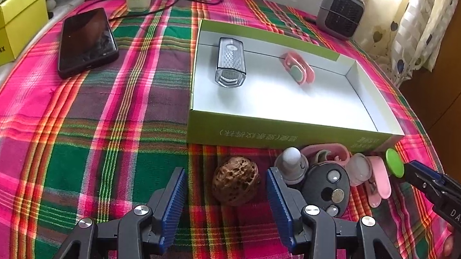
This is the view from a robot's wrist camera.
<question>If the walnut at pixel (235, 181) had to go to where the box at pixel (349, 116) is, what would the move be in the camera's left/right, up/down and forward/back directions? A rough figure will do.</question>
<answer>right: 15 centimeters / up: 4 centimeters / forward: 10 centimeters</answer>
<question>Horizontal centring check: should the phone move left or right, with the camera held still?</question>
<answer>right</answer>
<question>With the wrist camera held in place, toward which side should the plaid cloth at pixel (61, 152) be moved to centre it horizontally in the image?</question>
<answer>right</answer>
<question>Moving the phone toward the box at pixel (349, 116): up or down, as seen in the picture?</question>
<answer>down</answer>
<question>Does the walnut measure less than 1 centimeter in width? Return a boolean.</question>
<answer>false</answer>
<question>Moving the plaid cloth at pixel (61, 152) toward the phone: up or down, as seen in the picture?</question>
<answer>up</answer>
